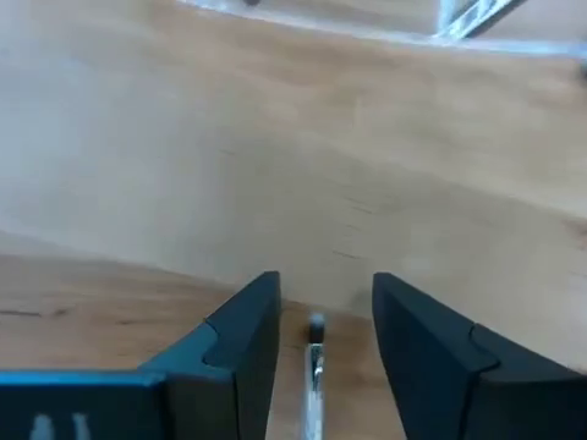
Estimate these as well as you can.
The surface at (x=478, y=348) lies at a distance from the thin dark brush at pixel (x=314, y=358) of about six centimetres.
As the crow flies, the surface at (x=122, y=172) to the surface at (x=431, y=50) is nine centimetres.
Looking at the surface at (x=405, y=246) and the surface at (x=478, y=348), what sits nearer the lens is the surface at (x=478, y=348).
